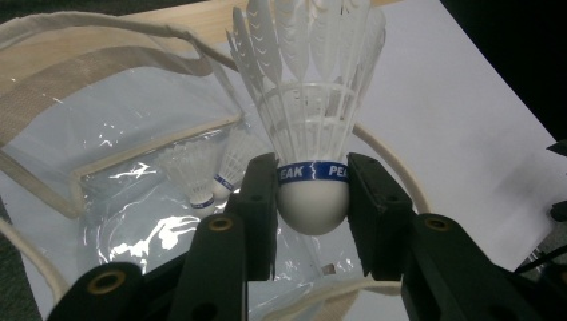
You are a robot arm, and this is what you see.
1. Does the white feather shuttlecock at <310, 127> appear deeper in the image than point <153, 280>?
Yes
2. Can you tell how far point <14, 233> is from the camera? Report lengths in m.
0.134 m
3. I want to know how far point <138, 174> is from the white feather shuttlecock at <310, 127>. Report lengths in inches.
11.6 in
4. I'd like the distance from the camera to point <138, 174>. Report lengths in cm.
33.0 cm
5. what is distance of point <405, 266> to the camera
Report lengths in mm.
74 mm
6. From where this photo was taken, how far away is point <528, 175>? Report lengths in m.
0.503 m
